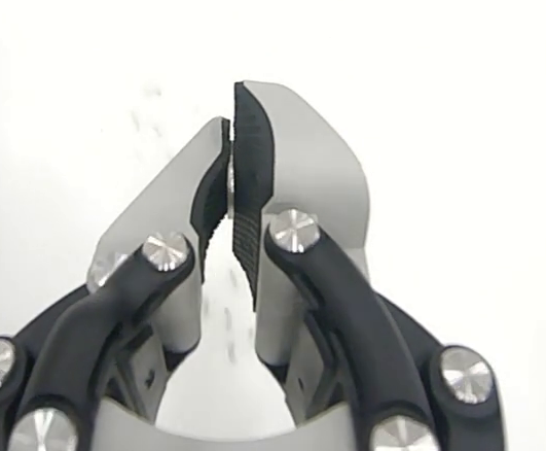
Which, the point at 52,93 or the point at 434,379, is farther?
the point at 52,93

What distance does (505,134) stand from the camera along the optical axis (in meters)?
0.28

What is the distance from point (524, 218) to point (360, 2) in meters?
0.14

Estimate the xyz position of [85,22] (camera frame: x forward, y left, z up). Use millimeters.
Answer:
(219, 88, 98)

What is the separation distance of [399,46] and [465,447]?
23.8 centimetres

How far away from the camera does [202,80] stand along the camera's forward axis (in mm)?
229

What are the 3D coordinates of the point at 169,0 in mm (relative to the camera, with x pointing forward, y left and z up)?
(234, 50, 115)

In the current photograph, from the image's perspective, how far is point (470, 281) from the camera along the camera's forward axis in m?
0.25

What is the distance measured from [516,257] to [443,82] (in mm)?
95

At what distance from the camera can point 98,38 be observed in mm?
219

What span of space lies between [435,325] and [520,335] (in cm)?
4.2

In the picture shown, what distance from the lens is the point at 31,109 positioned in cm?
20.3

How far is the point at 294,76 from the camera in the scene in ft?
0.80

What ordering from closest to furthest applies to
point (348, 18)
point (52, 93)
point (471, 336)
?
point (52, 93) < point (471, 336) < point (348, 18)

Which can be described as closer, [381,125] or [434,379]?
[434,379]

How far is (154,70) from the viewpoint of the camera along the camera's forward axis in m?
0.22

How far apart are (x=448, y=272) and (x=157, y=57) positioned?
0.551 ft

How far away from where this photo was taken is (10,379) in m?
0.07

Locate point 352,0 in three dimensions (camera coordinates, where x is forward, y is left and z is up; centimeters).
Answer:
(26.7, -4.9, 12.6)

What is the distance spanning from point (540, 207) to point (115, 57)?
0.740 feet

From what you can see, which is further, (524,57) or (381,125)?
(524,57)

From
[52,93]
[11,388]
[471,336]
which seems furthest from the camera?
[471,336]

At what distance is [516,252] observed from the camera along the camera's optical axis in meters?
0.26
